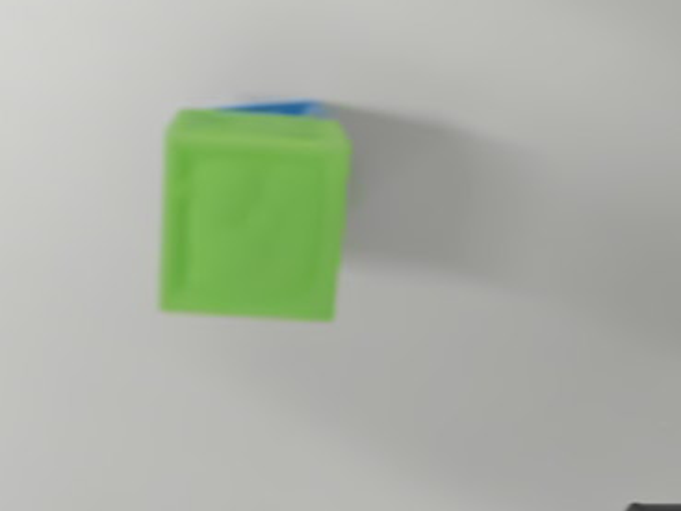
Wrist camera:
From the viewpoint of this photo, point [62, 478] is 40 centimeters away.
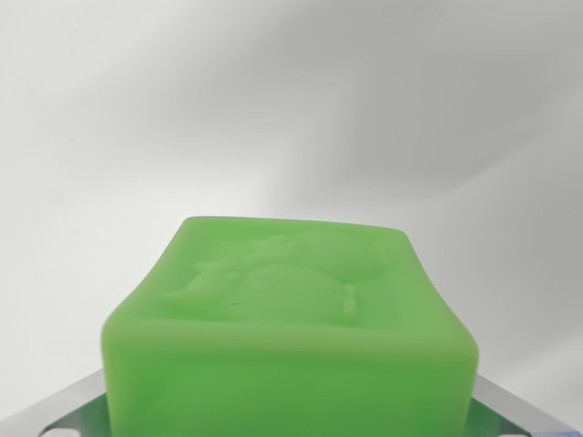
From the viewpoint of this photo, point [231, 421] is 8 centimeters away.
